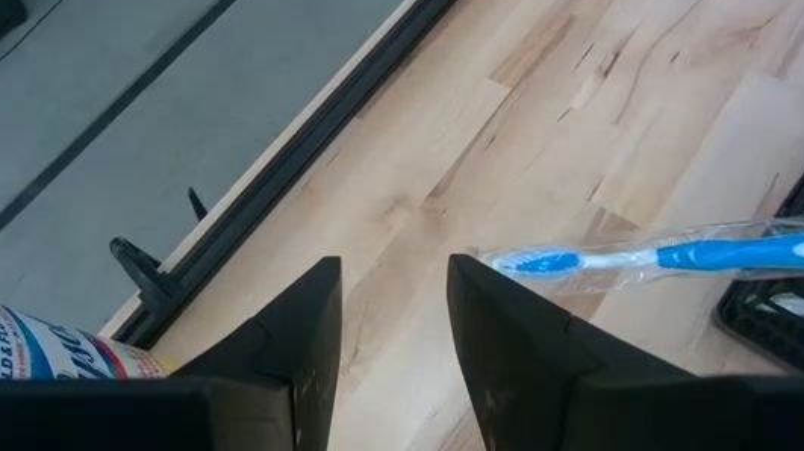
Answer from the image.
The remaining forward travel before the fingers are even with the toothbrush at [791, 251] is 6.8 cm.
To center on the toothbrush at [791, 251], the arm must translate right.
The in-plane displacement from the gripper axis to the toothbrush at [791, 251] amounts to 15.5 cm right and 3.2 cm down.
